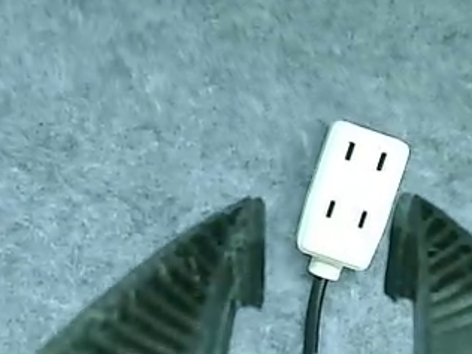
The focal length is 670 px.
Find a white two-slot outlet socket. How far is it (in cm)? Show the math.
Location: (360, 169)
Opposite edges: (325, 277), (372, 130)
Apparent size = √((372 - 325)² + (277 - 130)²) = 154 px
Actual size ≈ 5.7 cm
Distance from the camera = focal length × actual size / apparent size = 670 × 5.7 / 154 = 24.8 cm
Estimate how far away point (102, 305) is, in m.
0.097
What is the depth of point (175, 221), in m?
0.257
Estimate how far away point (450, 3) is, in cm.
26.6
